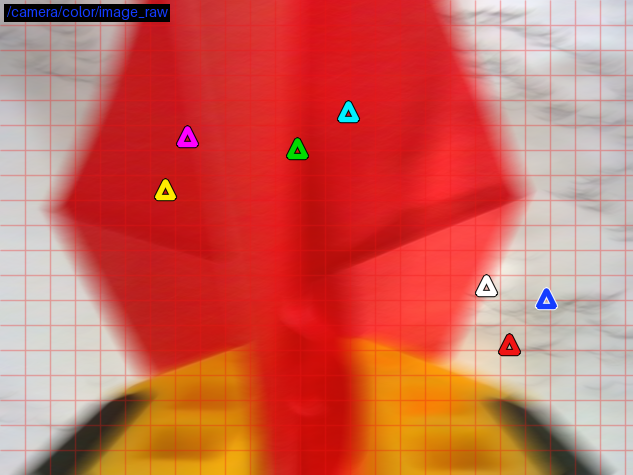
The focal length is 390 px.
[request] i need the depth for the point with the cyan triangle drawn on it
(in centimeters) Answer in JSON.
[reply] {"value_cm": 8.6}
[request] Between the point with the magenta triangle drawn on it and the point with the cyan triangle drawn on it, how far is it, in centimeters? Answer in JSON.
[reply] {"value_cm": 3.7}
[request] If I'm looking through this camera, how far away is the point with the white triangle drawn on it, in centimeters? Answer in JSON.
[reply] {"value_cm": 9.0}
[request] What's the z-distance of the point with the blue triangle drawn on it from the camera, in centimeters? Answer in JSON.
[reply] {"value_cm": 8.9}
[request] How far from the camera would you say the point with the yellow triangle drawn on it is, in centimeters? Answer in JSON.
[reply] {"value_cm": 9.0}
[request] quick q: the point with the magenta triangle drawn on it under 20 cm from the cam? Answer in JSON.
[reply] {"value": true}
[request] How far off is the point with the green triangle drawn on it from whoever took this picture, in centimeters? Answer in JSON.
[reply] {"value_cm": 8.7}
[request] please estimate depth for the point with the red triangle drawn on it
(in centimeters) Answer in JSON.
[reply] {"value_cm": 9.1}
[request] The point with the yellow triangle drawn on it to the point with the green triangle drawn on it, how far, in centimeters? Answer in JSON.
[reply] {"value_cm": 3.2}
